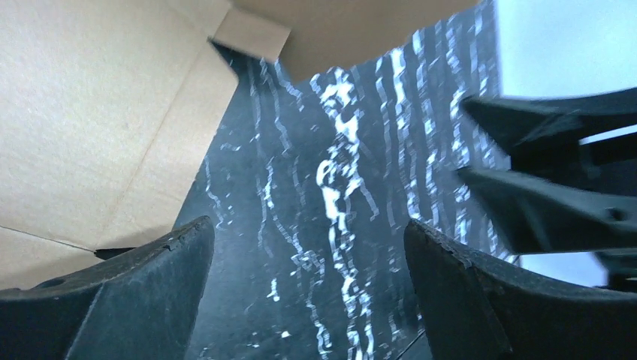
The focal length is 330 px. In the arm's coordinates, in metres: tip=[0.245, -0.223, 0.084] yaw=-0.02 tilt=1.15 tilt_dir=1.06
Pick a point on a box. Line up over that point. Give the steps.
Box: at (118, 80)
Going straight down, the gripper lands at: (224, 216)
Error right in the image ≈ -0.061 m
Error up in the image ≈ 0.068 m
Image right, in the arm's axes = (cos(yaw), sin(yaw)) = (cos(-0.02), sin(-0.02)) = (1.000, -0.020)
Image up, in the arm's axes = (-sin(yaw), cos(yaw)) = (0.020, 1.000)
Move = error right × image right + error up × image up = -0.061 × (1.000, -0.020) + 0.068 × (0.020, 1.000) = (-0.060, 0.069) m
Goal = tip + move = (0.245, -0.223) + (-0.060, 0.069) = (0.185, -0.154) m
Distance to move = √((-0.060)² + 0.069²) = 0.091 m
Lined up before moving (within 0.02 m)? 0.091 ≥ 0.02, so no
